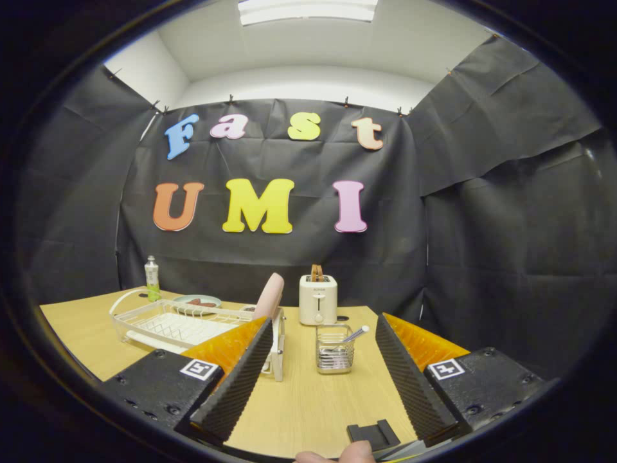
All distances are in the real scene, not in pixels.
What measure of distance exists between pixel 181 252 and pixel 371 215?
1.005 meters

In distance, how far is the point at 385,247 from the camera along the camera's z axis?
997mm

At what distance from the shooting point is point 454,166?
0.744m

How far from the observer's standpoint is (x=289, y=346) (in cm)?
44.5

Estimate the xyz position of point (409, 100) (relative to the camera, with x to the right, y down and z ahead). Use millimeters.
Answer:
(745, -1191, 1148)

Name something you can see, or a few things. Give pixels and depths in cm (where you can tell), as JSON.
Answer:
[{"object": "pink plate", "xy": [268, 298]}, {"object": "spoon", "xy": [354, 335], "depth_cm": 31.8}, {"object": "pale dish", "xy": [196, 301], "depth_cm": 70.9}, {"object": "small wire basket", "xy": [335, 351]}, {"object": "white wire dish rack", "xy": [180, 325]}, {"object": "white toaster", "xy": [318, 299], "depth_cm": 61.1}]

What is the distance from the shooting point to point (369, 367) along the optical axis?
320mm

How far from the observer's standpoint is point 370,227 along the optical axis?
3.294 feet

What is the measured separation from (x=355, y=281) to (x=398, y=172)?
2.376 feet

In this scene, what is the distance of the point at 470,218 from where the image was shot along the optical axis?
65.9 centimetres

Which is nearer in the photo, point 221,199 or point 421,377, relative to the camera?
point 421,377

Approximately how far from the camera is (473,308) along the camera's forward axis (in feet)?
1.869

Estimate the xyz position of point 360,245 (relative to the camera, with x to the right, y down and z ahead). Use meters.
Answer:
(0.252, 0.077, 0.989)

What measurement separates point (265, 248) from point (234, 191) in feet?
1.207

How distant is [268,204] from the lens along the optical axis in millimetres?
987

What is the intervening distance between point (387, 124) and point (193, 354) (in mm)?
1434

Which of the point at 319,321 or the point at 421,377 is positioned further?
the point at 319,321

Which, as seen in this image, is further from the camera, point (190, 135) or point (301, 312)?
point (190, 135)
